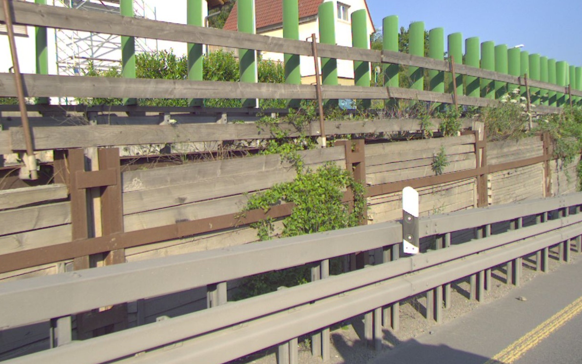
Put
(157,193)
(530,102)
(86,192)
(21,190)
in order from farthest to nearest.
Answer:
(530,102) > (157,193) > (86,192) > (21,190)

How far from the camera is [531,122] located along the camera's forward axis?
9.59m

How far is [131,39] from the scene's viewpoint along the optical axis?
3.68 metres

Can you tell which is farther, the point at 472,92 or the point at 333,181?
the point at 472,92

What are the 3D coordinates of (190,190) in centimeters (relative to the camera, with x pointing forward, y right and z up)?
(367, -78, -7)

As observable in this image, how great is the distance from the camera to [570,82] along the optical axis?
13.2m

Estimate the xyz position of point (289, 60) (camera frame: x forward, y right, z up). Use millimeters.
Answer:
(5223, -19, 1259)

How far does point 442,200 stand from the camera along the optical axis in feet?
21.6

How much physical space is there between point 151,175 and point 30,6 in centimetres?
137

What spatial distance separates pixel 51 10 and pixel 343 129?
3278mm

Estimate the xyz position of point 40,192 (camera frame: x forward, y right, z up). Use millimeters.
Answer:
(2815, -1548, -67)

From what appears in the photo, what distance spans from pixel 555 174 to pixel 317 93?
22.3 ft

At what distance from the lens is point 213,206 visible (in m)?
3.81

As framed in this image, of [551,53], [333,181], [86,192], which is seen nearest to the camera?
[86,192]

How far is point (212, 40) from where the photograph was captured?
413 centimetres

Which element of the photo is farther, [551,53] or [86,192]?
[551,53]

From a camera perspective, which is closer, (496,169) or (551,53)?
(496,169)

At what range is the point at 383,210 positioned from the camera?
570 centimetres

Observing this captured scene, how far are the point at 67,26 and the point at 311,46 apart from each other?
8.69ft

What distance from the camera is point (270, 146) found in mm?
4459

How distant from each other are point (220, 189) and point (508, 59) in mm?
7629

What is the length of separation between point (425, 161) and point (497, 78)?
144 inches

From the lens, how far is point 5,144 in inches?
110
